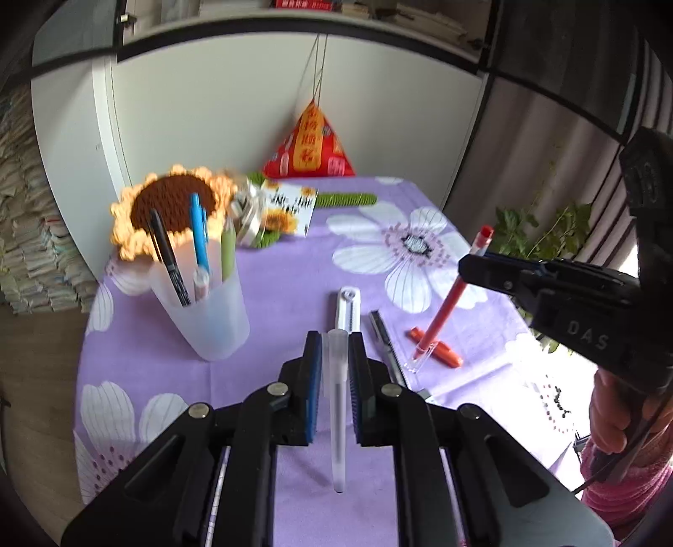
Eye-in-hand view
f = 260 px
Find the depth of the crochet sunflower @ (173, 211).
approx. 27.1 cm
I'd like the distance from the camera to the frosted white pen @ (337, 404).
approx. 12.2 cm
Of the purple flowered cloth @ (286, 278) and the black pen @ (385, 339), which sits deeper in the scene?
the purple flowered cloth
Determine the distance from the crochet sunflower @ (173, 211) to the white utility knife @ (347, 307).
approx. 24.7 cm
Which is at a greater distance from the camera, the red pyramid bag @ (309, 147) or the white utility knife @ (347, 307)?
the red pyramid bag
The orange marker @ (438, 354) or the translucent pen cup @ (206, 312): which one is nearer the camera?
the translucent pen cup
